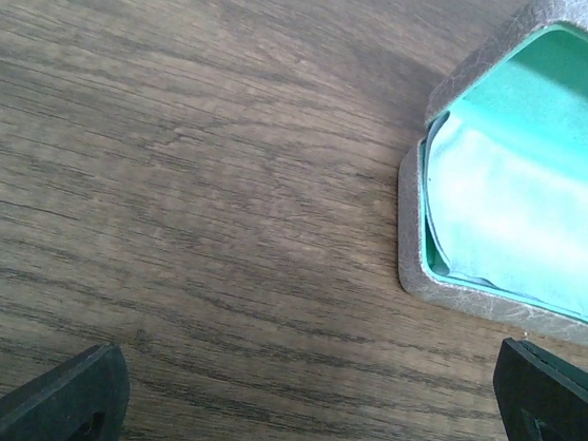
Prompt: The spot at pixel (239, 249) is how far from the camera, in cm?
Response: about 13.6 cm

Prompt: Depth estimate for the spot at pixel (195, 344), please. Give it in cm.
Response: about 11.8 cm

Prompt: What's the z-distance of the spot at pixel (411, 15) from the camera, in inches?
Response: about 9.5 in

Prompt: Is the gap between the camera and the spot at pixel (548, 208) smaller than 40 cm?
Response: yes

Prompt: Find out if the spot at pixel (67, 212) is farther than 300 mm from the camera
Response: no

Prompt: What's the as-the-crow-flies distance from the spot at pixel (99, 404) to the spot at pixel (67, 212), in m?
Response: about 0.060 m

